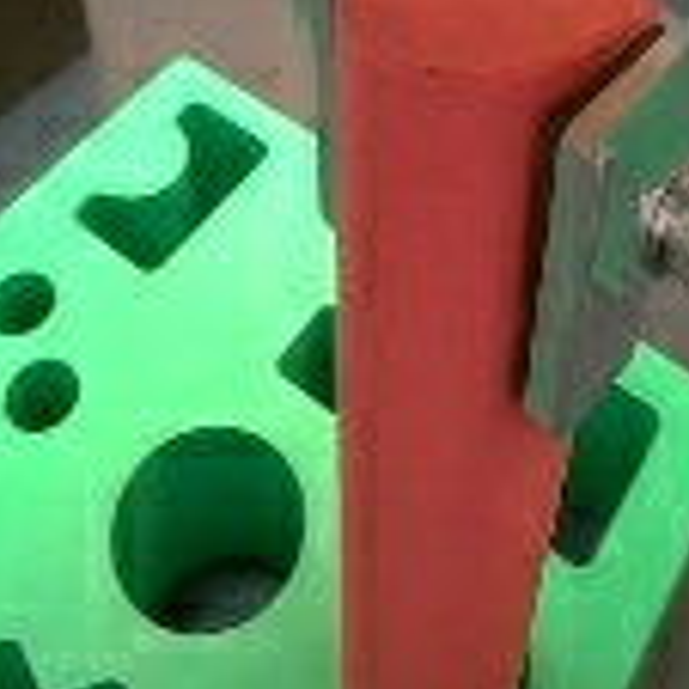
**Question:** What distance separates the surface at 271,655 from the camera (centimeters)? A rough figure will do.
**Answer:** It's roughly 24 cm from the lens.

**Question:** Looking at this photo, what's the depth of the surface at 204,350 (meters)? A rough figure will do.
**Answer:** Close to 0.30 m.

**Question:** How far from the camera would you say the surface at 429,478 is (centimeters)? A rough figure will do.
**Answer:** Depth: 15 cm.

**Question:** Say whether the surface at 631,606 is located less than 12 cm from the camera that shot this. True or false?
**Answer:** false

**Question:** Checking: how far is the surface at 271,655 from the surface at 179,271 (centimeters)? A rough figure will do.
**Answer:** Close to 11 cm.

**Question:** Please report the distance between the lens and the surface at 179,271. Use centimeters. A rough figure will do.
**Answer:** Its depth is about 32 cm.

